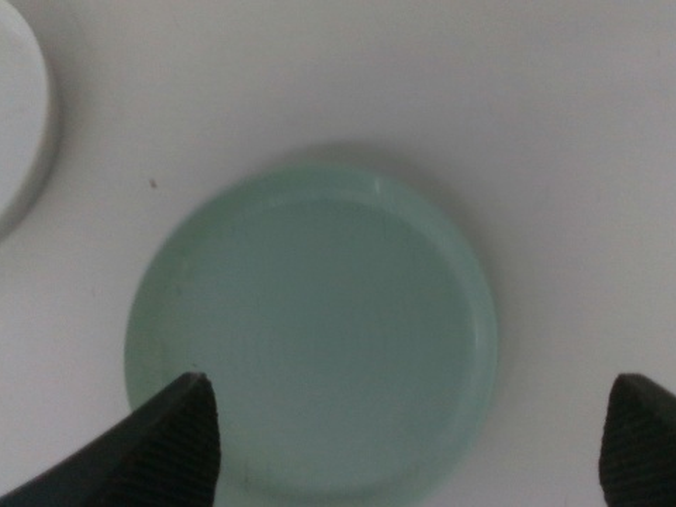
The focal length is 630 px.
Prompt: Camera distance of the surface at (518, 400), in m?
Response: 0.297 m.

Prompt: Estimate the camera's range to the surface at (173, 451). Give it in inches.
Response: 3.9 in.

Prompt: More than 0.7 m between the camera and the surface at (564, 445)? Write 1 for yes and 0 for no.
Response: 0

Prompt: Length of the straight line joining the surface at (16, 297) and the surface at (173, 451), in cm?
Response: 30.9 cm.

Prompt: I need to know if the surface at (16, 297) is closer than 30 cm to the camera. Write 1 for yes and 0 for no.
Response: 0

